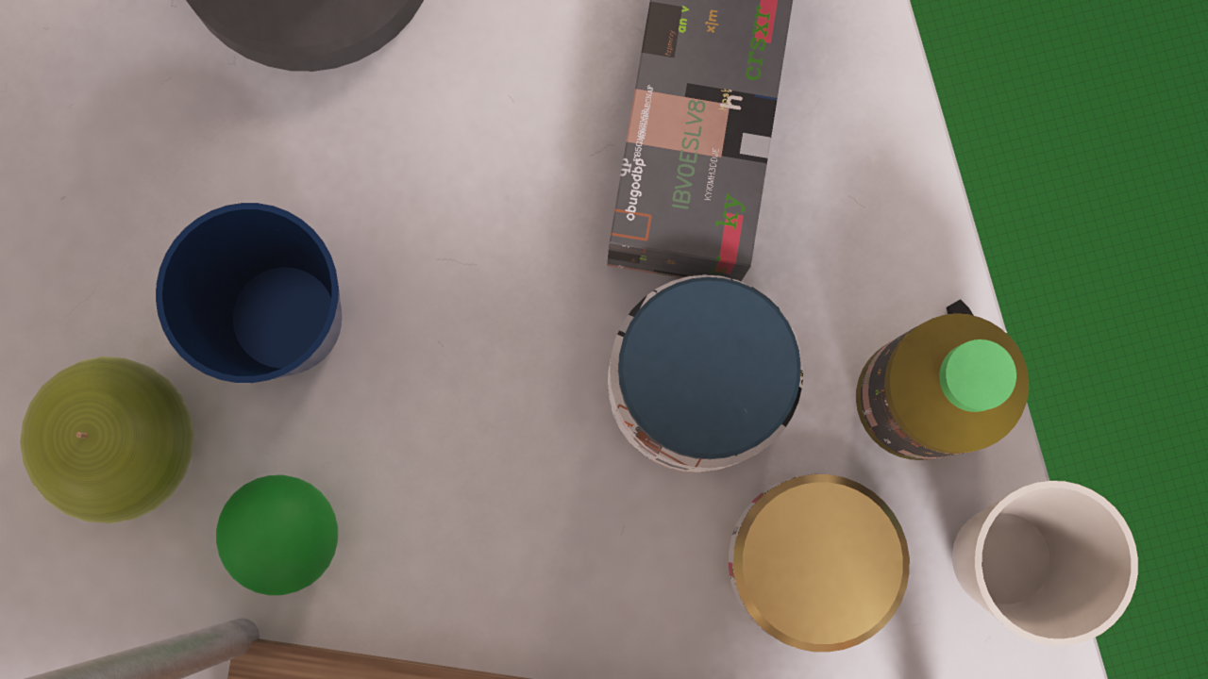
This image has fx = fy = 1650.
> How far away from the viewer does the can near 819,562 sit? No need to be exact. Reply in plain English.
79 cm from the camera.
> How far away from the viewer does the box near 699,137 sit? No need to be exact. Reply in plain English.
78 cm from the camera.
> How far away from the viewer does the cup near 1048,562 sit? No need to be exact. Reply in plain English.
82 cm from the camera.
> How far away from the viewer does the ball near 276,535 sit? No need to be exact. Reply in plain English.
77 cm from the camera.
> How far away from the viewer does the spot at 1098,506 sit? No need to be exact. Reply in plain English.
74 cm from the camera.
